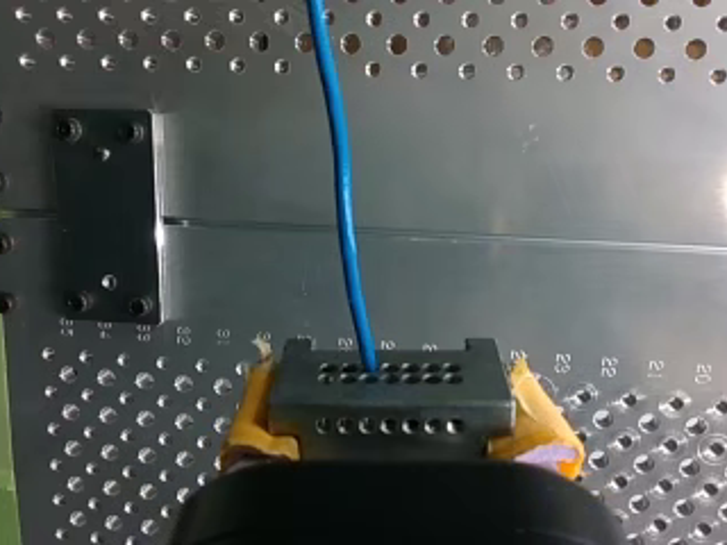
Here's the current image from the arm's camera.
**Question:** What's the z-distance of the spot at (x=271, y=42) from the camera? Use a full sentence.
**Answer:** From the viewpoint of this photo, the spot at (x=271, y=42) is 30.1 cm away.

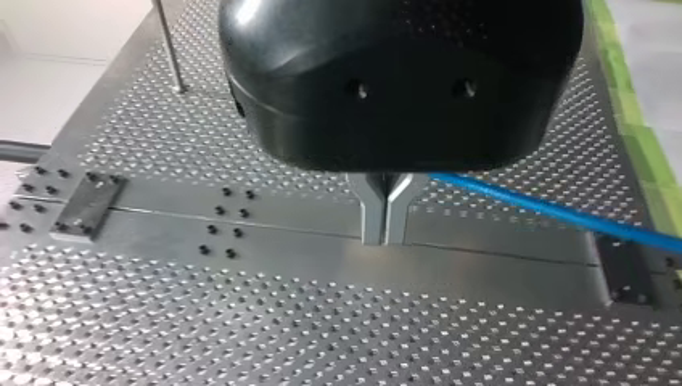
**Question:** What's the z-distance of the spot at (x=649, y=206) from the camera? Use a full sentence.
**Answer:** From the viewpoint of this photo, the spot at (x=649, y=206) is 62.1 cm away.

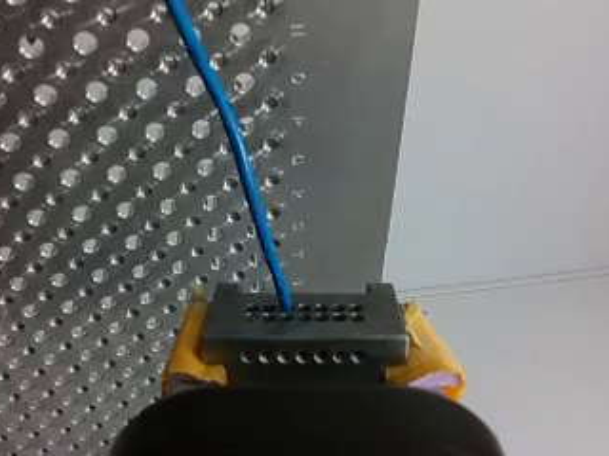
**Question:** What's the z-distance of the perforated metal table at (x=31, y=190) from the camera? Use a full sentence.
**Answer:** From the viewpoint of this photo, the perforated metal table at (x=31, y=190) is 25.6 cm away.

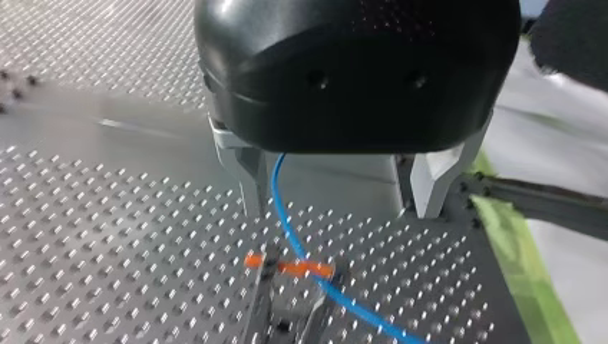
**Question:** What's the z-distance of the spot at (x=590, y=135) from the camera? Use a full sentence.
**Answer:** From the viewpoint of this photo, the spot at (x=590, y=135) is 70.7 cm away.

